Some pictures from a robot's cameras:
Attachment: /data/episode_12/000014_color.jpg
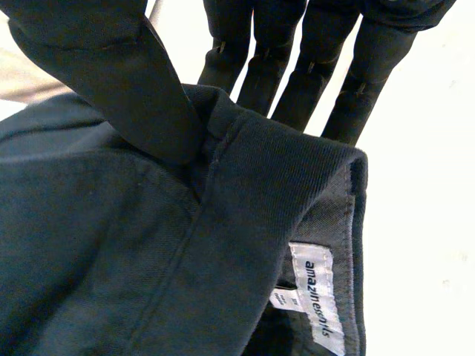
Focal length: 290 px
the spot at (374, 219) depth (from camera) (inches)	23
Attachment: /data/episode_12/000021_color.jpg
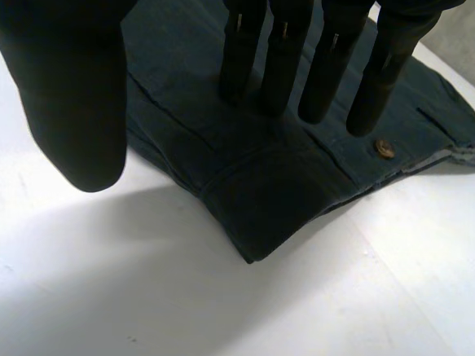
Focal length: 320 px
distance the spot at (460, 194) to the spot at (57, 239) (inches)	11
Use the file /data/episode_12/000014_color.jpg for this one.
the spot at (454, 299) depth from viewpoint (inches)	21
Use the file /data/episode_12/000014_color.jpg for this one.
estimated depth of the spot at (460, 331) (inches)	21
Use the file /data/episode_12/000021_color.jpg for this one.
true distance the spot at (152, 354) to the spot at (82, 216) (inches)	3
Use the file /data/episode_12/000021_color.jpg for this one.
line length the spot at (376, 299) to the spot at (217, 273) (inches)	4
